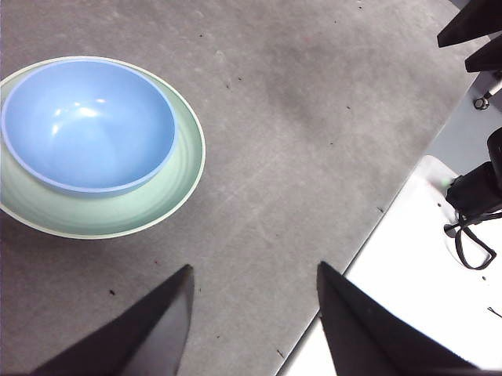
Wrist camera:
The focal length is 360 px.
Query: The blue bowl at (87, 126): how do the jaws need to move on all three axes to get there? Reply in plain English.
Result: It needs 15.9cm to the left, 0.8cm up and 22.7cm forward.
